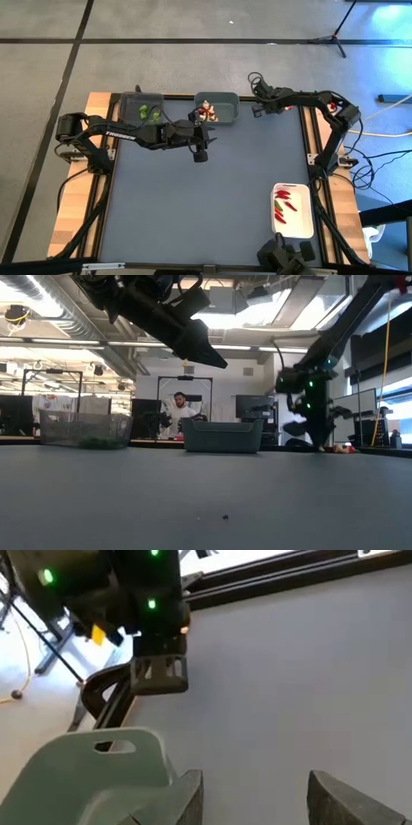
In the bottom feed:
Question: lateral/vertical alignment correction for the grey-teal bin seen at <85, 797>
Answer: left by 147 millimetres; down by 136 millimetres

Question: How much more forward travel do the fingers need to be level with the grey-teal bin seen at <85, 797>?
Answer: 214 millimetres

